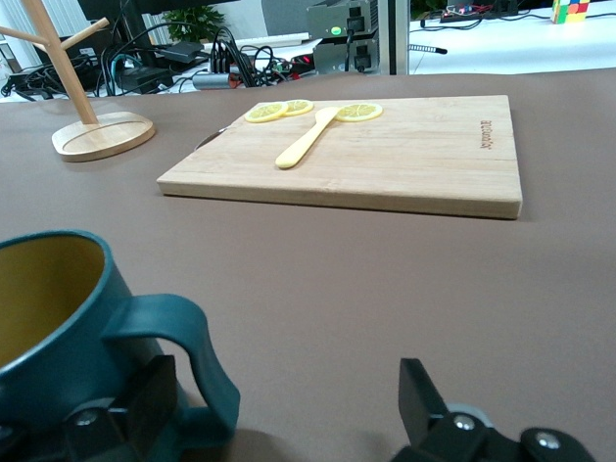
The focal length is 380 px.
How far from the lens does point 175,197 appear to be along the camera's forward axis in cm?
38.6

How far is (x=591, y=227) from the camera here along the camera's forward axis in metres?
0.26

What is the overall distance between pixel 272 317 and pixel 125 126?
49.2 cm

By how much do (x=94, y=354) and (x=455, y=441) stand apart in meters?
0.10

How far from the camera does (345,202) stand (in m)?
0.32

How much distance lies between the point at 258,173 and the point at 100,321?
0.26 meters

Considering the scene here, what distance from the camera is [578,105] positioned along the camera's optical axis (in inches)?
16.84

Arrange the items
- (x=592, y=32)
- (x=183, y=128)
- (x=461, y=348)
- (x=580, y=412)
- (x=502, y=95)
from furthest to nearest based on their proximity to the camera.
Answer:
(x=592, y=32) > (x=183, y=128) > (x=502, y=95) > (x=461, y=348) > (x=580, y=412)

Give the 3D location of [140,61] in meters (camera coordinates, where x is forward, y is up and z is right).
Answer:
(1.005, 0.449, -0.442)

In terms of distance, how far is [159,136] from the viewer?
56.1cm

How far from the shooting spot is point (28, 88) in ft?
3.26

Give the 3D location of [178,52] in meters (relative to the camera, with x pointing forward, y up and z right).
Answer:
(1.019, 0.479, -0.346)

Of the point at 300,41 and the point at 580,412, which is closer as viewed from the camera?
the point at 580,412

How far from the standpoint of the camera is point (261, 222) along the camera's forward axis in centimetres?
32.1

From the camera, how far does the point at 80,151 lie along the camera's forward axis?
0.52 meters

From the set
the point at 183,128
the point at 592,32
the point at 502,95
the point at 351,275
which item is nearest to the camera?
the point at 351,275

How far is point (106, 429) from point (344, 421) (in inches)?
4.12

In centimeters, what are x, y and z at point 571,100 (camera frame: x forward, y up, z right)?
(44.1, 15.4, 31.1)

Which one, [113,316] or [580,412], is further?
[580,412]

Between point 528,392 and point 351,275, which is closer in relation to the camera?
point 528,392

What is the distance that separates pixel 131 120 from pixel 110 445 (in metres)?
0.61

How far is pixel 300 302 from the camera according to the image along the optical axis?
238mm

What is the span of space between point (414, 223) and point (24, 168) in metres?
0.53
